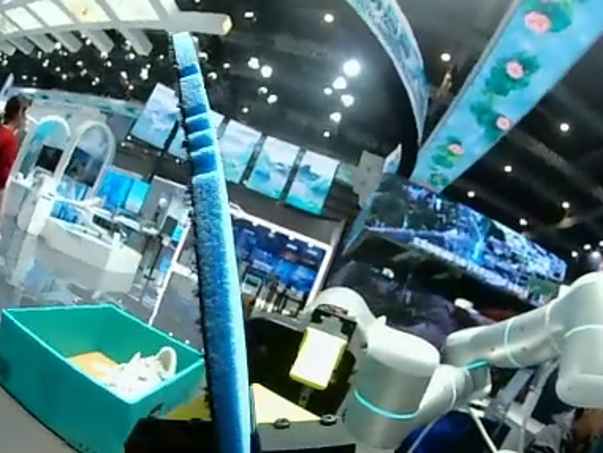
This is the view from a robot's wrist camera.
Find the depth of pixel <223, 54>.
About 6.02 m.

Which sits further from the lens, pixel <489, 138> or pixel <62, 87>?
Pixel <62, 87>.

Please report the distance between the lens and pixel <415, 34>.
About 4.07 m.

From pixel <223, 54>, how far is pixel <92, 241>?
About 4.37 m.

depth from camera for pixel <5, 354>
About 0.36 m.

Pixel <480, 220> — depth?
About 2.56 m.

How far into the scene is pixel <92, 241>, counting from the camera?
About 4.54 m.

